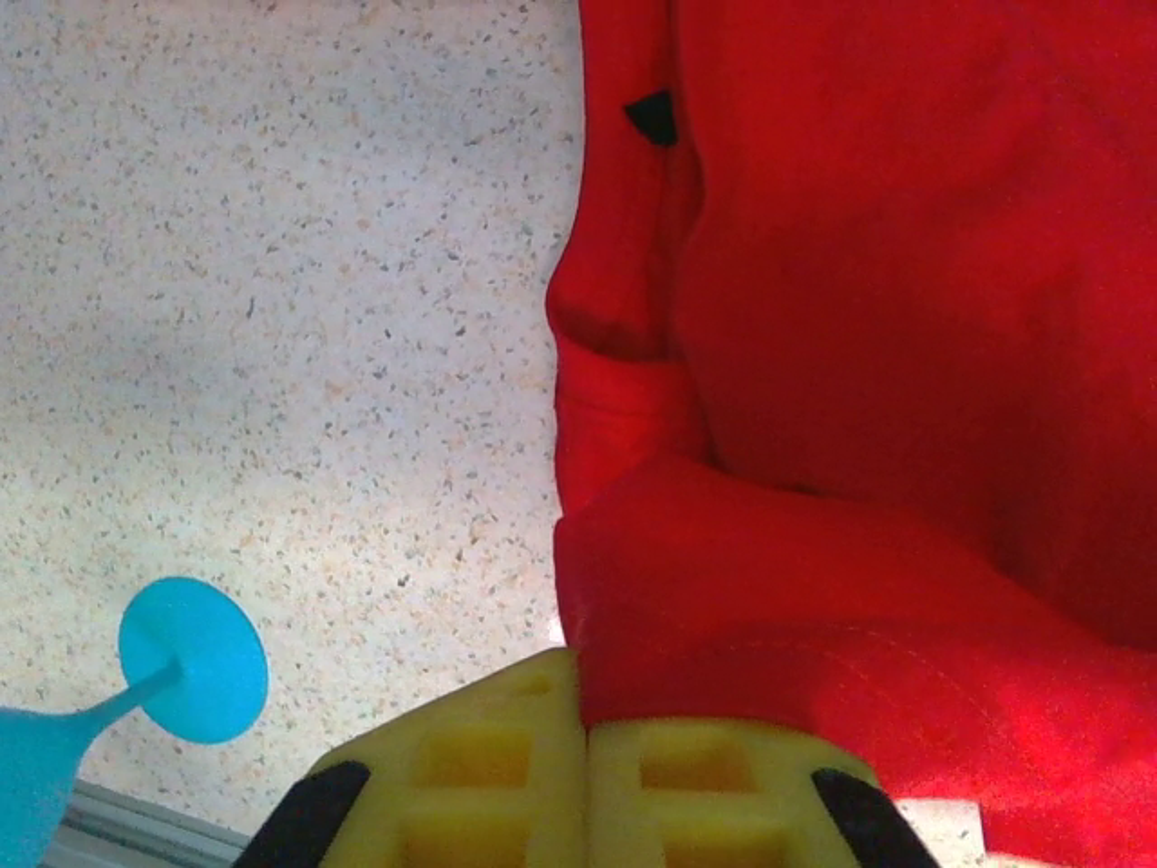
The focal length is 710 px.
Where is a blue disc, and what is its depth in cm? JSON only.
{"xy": [178, 619], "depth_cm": 29.7}
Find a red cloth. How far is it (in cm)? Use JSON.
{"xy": [874, 297], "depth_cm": 20.8}
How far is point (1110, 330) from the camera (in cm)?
19.3
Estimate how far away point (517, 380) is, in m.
0.25
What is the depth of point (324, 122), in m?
0.25
